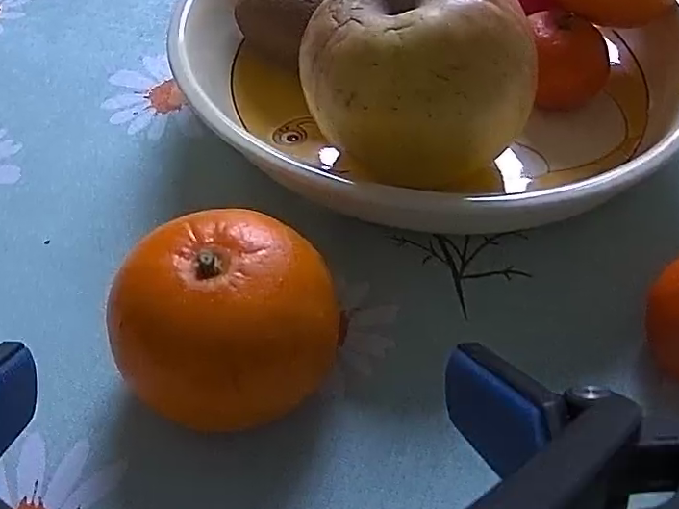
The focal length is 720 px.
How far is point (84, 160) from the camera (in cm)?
26.6
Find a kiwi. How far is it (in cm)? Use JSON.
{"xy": [284, 1], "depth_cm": 25.5}
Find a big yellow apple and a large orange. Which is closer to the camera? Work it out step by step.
Big yellow apple: at (420, 68), depth ≈ 18.2 cm
Large orange: at (223, 318), depth ≈ 15.9 cm
Depths: 15.9 < 18.2
Closer: large orange
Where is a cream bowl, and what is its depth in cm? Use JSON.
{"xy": [676, 129], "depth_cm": 18.7}
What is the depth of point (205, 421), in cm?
16.7
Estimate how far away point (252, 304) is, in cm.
15.9
